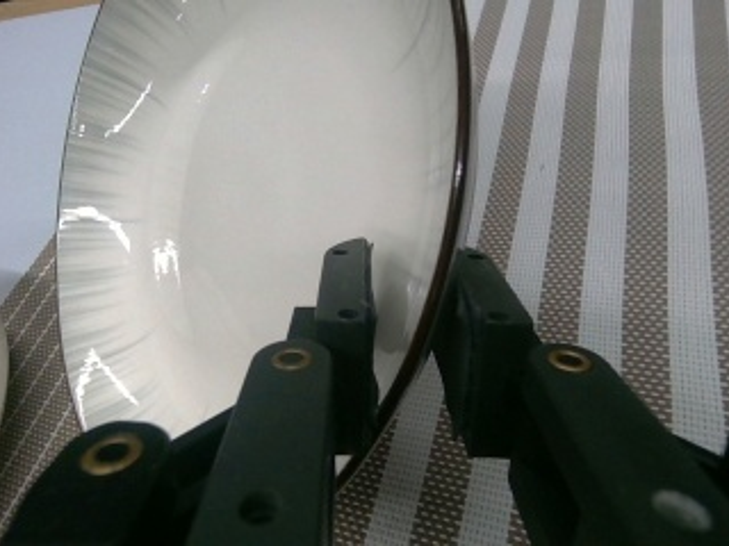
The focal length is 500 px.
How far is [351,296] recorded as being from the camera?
0.08m

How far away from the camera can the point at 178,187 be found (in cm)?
17.7

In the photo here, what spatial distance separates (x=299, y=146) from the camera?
0.14 m

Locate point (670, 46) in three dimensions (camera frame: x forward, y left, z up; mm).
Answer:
(191, -119, 88)

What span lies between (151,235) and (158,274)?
0.049 ft

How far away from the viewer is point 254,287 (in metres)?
0.15

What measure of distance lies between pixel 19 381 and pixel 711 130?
267mm

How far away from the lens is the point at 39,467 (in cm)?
16.4

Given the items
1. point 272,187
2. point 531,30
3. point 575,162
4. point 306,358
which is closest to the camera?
point 306,358

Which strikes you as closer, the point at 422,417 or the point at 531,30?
the point at 422,417

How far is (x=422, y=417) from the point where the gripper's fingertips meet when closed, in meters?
0.04

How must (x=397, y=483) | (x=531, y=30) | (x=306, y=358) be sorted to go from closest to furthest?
(x=306, y=358) → (x=397, y=483) → (x=531, y=30)

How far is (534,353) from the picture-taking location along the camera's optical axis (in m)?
0.07

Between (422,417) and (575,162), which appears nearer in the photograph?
(422,417)

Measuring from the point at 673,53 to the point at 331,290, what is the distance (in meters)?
0.18

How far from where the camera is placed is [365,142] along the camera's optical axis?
4.72 inches

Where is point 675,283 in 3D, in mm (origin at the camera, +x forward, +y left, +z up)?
(137, -87, -3)

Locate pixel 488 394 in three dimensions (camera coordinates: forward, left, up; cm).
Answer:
(7.6, -1.9, -1.9)

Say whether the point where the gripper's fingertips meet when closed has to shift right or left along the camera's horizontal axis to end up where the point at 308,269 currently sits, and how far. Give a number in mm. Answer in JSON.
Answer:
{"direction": "left", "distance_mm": 24}

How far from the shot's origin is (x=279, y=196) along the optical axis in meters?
0.15

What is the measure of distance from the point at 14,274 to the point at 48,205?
0.142ft

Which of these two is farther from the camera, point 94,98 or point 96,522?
point 94,98

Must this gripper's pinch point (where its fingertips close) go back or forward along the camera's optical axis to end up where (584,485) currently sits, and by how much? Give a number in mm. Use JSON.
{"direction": "back", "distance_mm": 61}

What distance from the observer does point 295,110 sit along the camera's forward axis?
0.468ft

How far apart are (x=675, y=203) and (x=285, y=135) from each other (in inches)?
4.75

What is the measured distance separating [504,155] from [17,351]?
0.686ft

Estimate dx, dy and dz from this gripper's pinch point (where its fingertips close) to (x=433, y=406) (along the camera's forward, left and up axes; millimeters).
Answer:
(25, -11, -28)
